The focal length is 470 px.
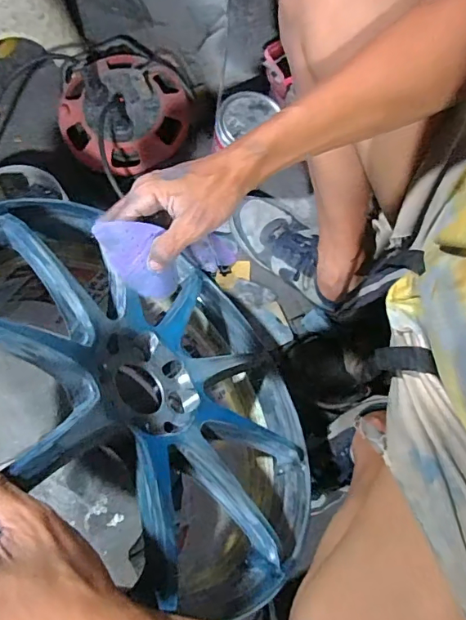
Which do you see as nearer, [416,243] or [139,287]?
[139,287]

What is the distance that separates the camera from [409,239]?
1.638 feet

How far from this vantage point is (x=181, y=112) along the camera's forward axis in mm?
732

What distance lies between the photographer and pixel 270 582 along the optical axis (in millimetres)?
396

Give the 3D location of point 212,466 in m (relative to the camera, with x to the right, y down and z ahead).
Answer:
(-0.019, 0.146, 0.434)

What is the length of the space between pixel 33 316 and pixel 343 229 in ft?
1.392

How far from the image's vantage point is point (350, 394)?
2.335 feet

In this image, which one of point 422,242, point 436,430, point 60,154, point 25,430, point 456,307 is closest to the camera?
point 456,307

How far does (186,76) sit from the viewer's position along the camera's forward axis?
2.677 ft

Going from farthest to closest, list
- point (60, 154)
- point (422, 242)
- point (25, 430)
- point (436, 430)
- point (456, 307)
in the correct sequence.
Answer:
point (60, 154) → point (25, 430) → point (422, 242) → point (436, 430) → point (456, 307)

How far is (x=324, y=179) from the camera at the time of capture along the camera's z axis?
1.905 feet

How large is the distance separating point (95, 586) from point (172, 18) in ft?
2.999

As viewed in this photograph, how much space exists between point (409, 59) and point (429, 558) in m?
0.400

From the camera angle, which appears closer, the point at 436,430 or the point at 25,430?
the point at 436,430

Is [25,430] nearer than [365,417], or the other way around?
[365,417]

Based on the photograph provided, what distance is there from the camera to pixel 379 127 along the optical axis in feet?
1.330

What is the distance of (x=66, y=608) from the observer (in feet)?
0.782

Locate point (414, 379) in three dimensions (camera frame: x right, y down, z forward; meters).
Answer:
(0.181, 0.069, 0.463)

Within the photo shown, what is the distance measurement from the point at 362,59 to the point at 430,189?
0.530ft

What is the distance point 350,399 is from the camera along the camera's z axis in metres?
0.708

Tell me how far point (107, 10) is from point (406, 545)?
37.12 inches

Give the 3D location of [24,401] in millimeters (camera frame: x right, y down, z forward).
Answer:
(-330, 145, 737)

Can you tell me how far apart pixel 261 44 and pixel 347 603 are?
0.742 metres
